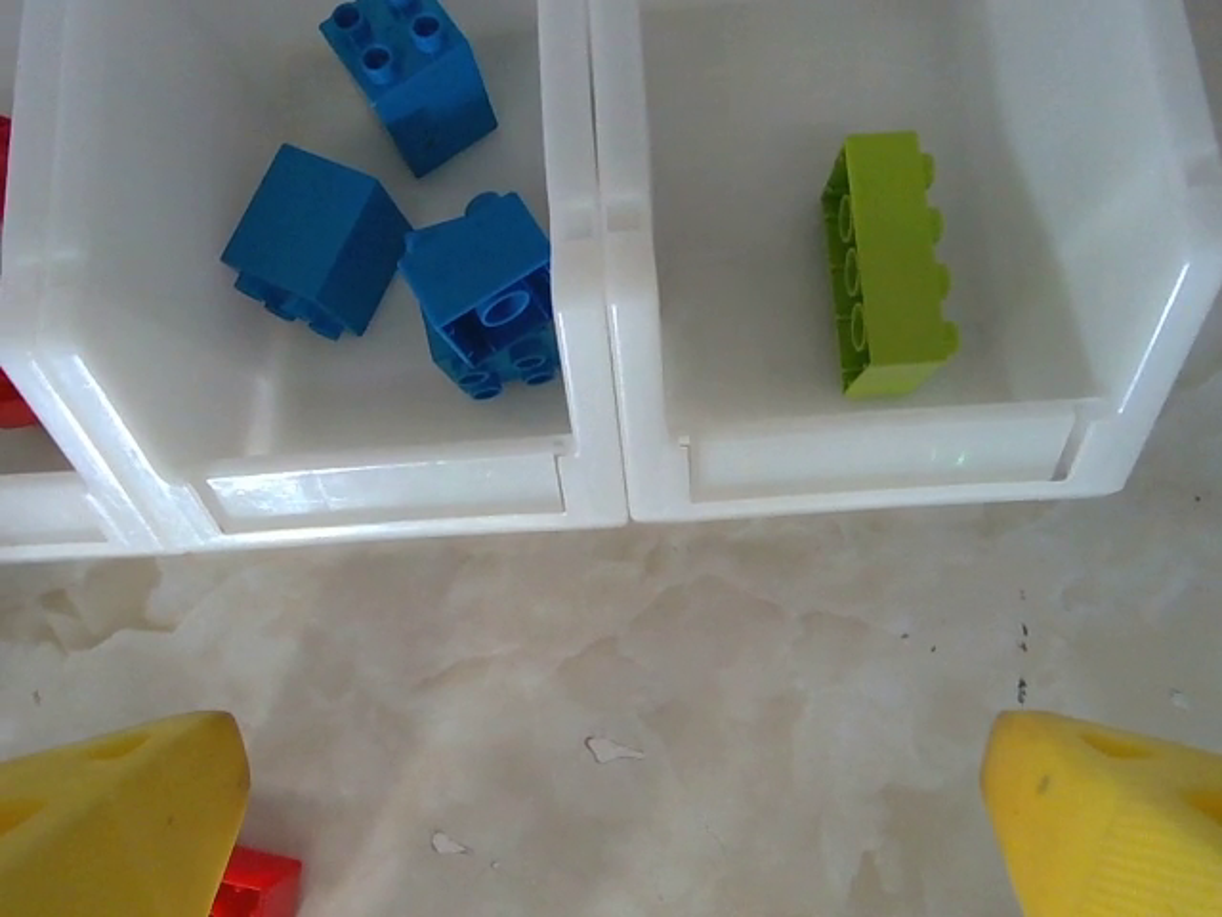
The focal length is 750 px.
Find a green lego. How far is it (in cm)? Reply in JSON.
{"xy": [884, 230], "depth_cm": 19.4}
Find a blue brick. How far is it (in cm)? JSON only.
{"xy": [405, 52], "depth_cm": 20.5}
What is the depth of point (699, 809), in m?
0.205
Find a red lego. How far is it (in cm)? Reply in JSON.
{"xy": [260, 883], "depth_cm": 19.1}
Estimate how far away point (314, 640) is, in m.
0.222
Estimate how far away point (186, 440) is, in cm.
19.6
